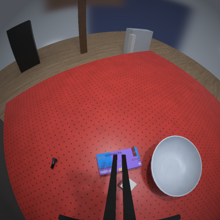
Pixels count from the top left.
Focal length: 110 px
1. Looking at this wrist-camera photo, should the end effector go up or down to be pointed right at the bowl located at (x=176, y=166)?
Down
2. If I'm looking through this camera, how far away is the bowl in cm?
27.8cm
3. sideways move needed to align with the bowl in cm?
Right 18.3cm
